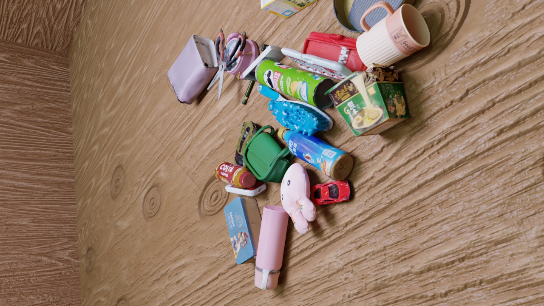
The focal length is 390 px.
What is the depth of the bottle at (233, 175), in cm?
106.4
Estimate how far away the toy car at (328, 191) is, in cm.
84.7
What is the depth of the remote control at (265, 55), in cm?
104.9
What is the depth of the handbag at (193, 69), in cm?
131.6
